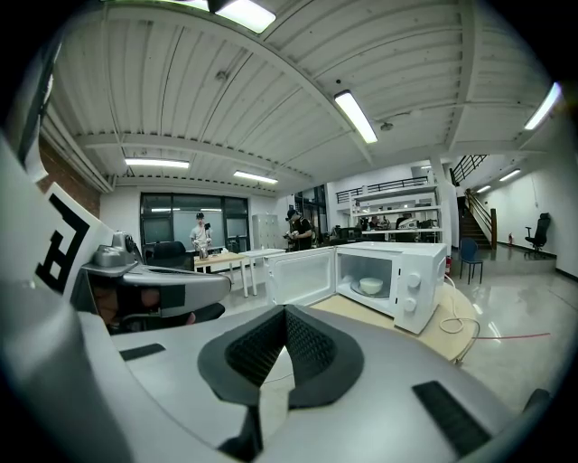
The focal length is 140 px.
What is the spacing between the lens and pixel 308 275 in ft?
1.951

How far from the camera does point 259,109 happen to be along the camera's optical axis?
5.053 ft

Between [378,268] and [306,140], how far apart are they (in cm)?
267.4

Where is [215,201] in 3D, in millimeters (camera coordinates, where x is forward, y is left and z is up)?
(4238, 2381, 1191)

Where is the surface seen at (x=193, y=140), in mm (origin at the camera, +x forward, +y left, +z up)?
(1882, 1657, 1719)

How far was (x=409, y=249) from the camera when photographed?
37.4 centimetres

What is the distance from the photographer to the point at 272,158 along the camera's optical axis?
2969mm

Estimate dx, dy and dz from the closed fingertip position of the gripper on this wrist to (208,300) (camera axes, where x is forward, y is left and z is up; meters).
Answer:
(0.008, 0.068, -0.008)

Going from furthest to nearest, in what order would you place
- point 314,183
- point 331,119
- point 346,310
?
point 314,183 > point 331,119 > point 346,310

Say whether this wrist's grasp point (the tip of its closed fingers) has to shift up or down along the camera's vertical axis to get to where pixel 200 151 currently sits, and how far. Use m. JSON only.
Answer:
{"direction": "up", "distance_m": 1.587}

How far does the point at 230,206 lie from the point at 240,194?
544mm

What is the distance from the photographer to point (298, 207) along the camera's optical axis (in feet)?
18.710

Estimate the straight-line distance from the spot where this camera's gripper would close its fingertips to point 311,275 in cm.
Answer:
52.5

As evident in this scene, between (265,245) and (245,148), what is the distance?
3130 millimetres

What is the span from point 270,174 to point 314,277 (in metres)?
3.705

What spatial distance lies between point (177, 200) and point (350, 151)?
4878mm

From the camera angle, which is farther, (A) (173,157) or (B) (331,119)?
(A) (173,157)

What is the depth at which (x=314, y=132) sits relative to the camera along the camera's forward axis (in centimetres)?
212.4

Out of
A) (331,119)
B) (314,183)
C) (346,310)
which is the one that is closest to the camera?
(346,310)

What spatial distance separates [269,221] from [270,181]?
1.726m

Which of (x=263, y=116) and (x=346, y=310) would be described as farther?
(x=263, y=116)

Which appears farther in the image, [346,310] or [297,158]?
[297,158]

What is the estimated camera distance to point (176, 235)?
133.75 inches

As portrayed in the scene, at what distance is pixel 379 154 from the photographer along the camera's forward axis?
2.680m

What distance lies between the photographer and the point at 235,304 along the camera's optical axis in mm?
2085

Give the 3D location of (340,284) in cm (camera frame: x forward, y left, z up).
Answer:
(66.4, -27.7, -24.7)

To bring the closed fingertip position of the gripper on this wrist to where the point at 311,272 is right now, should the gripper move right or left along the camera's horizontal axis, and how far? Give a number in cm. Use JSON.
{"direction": "right", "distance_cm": 11.8}
